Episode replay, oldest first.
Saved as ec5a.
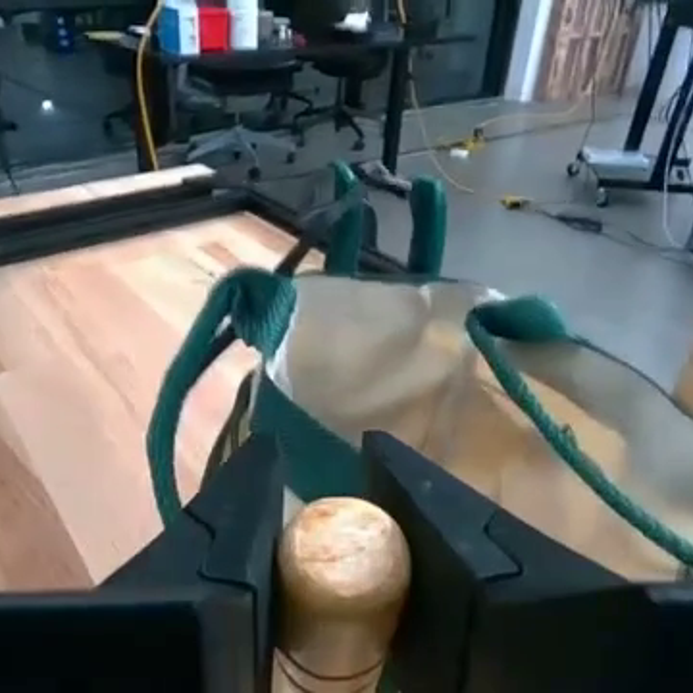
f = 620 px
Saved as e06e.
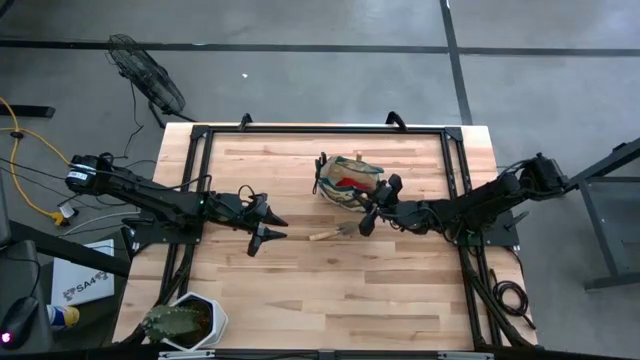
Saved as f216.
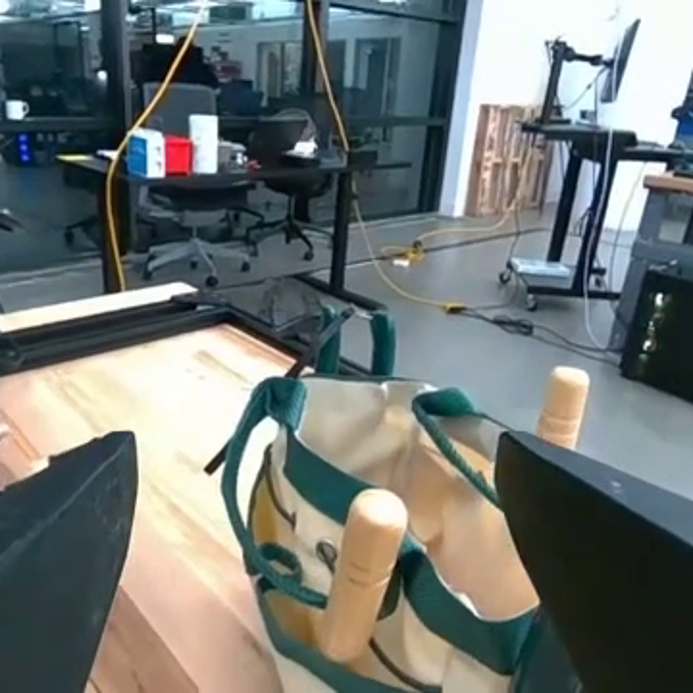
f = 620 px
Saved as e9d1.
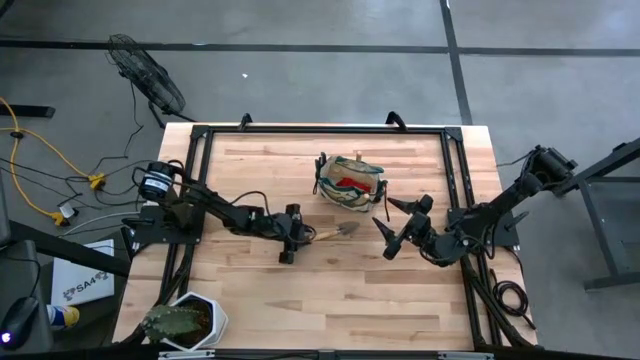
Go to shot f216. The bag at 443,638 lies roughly 11.6 cm from the fingertips.
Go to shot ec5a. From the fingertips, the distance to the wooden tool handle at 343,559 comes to 3.6 cm.
